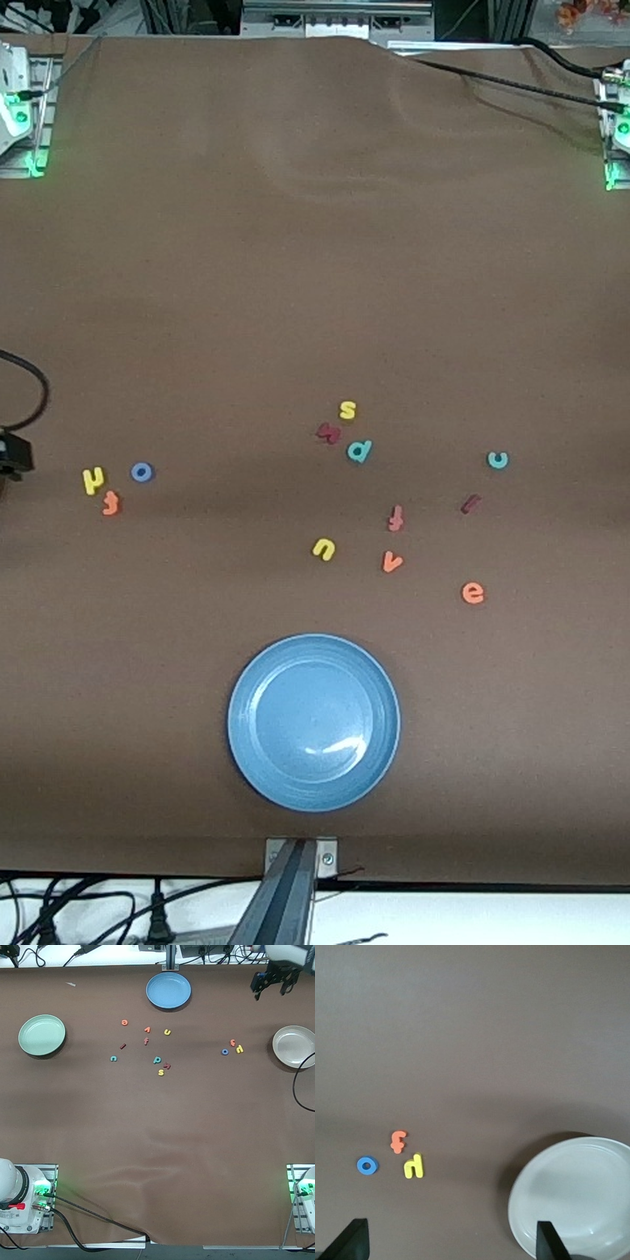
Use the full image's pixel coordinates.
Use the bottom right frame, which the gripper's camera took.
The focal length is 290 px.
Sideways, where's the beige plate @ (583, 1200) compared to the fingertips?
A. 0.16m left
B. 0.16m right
B
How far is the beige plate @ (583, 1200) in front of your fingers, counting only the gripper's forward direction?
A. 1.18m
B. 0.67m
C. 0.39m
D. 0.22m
D
